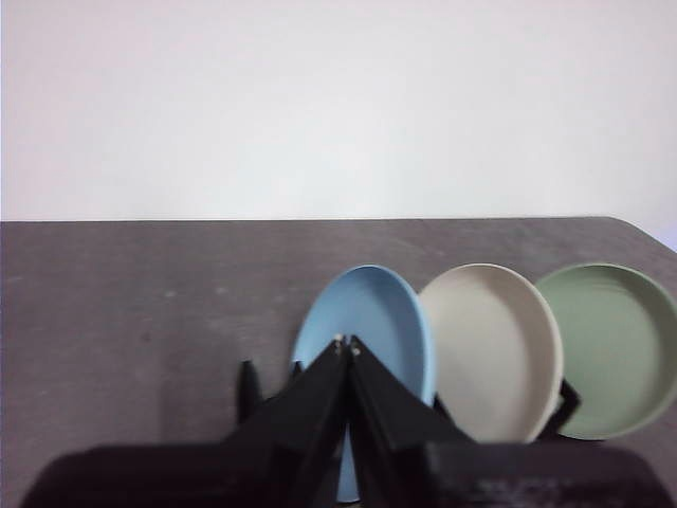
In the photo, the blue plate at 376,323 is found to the right of the gripper.
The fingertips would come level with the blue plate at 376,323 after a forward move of 29.3 centimeters.
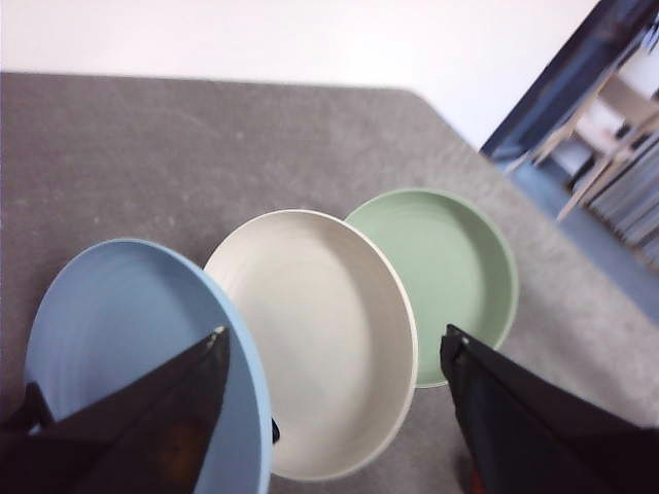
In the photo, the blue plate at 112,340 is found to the left of the gripper.
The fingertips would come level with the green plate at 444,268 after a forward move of 35.1 centimeters.
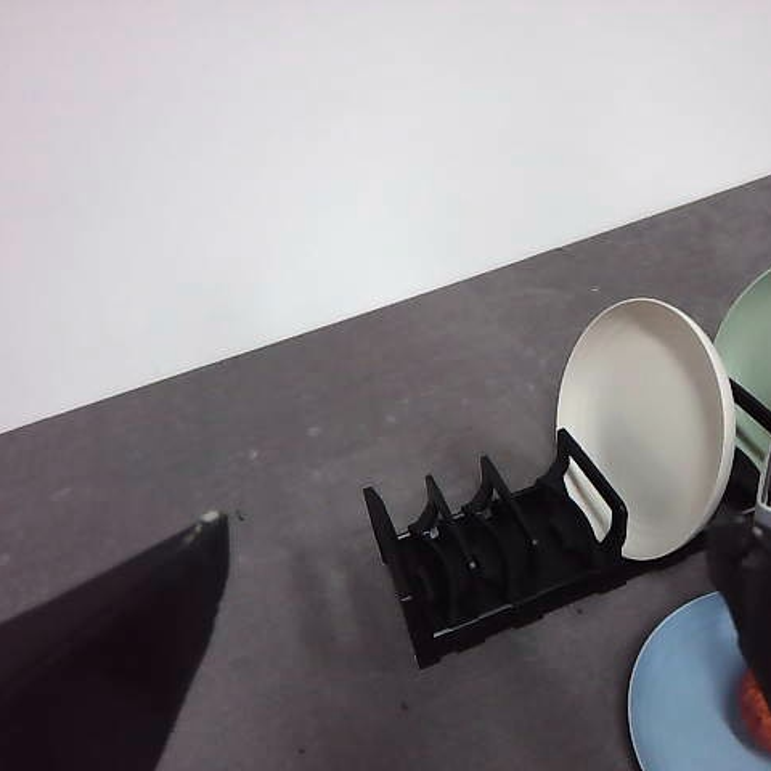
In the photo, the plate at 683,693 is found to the right of the gripper.
